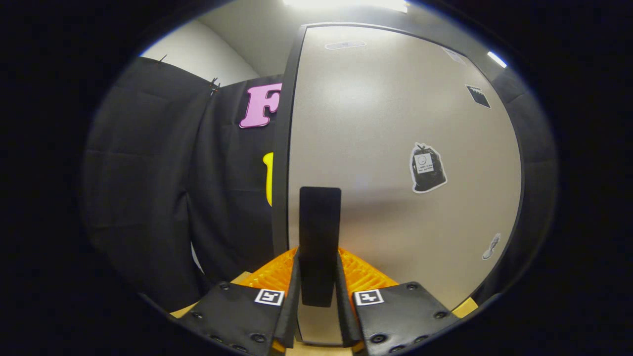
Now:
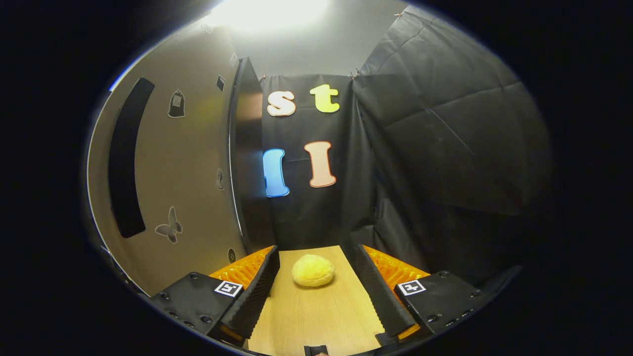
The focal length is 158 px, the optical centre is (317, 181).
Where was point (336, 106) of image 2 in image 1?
hidden
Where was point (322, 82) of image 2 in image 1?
hidden
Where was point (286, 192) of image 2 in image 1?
hidden
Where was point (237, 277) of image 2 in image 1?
on the gripper
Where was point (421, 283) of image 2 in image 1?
on the gripper
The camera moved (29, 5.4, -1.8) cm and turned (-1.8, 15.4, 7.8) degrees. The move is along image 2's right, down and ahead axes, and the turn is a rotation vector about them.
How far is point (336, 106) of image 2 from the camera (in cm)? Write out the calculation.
Match in image 1: hidden, so can't triangulate
Estimated depth ≈ 94.0 cm
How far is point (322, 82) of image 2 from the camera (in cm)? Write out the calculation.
Match in image 1: hidden, so can't triangulate
Estimated depth ≈ 92.9 cm
